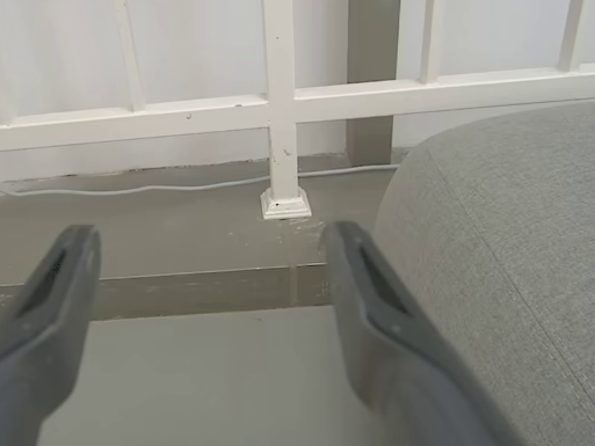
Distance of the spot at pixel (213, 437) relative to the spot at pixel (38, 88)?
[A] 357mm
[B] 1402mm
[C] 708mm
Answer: C
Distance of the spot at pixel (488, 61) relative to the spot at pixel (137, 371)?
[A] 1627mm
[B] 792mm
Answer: B
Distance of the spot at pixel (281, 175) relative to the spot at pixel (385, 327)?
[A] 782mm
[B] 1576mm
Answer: A
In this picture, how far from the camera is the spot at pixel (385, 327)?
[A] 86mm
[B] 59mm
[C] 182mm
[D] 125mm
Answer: A
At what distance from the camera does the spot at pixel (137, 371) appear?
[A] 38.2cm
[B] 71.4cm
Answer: B
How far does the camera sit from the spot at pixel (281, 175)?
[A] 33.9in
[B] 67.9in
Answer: A
